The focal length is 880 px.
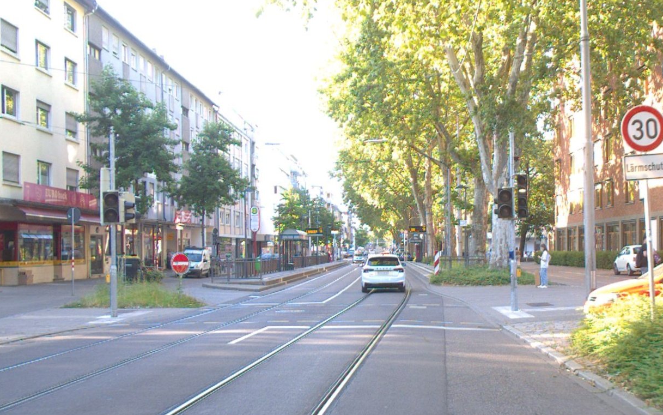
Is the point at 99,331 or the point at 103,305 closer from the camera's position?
the point at 99,331

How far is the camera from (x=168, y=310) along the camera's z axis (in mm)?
25757

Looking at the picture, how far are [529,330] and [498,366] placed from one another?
534 centimetres

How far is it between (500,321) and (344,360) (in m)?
8.31

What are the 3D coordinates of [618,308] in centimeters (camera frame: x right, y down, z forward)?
(419, 140, 1253)

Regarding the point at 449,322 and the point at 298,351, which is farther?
the point at 449,322

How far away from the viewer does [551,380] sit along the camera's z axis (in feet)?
35.1

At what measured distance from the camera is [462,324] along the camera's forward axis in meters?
18.9

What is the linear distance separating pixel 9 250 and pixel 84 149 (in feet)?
31.2

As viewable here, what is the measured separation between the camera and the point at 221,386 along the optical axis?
1046 cm

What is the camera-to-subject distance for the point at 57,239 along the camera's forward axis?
1856 inches

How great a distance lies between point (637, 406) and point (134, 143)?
127 ft

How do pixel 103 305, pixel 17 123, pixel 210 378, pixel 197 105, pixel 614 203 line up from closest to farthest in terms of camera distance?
pixel 210 378 < pixel 103 305 < pixel 17 123 < pixel 614 203 < pixel 197 105

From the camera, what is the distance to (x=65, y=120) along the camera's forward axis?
48.2m

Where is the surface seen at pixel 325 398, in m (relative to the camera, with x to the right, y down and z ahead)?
(-0.06, 1.94, 9.32)

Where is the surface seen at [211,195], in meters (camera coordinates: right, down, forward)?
(-8.11, -0.75, 60.90)

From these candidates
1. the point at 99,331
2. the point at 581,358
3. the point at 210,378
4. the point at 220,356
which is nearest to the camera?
the point at 210,378

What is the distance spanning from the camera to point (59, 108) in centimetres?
4736

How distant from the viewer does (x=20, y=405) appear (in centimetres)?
949

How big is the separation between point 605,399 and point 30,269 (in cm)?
3761

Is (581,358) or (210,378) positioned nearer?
(210,378)

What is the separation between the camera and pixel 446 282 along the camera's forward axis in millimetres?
36619

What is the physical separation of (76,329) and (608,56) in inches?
898
